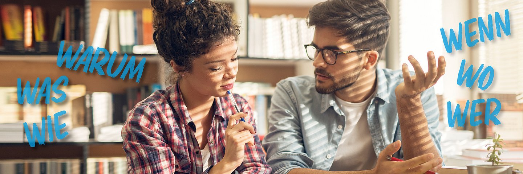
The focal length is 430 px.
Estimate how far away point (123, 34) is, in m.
2.201
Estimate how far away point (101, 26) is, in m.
2.219
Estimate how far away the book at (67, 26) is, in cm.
220.7
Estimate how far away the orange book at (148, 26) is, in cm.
222.5
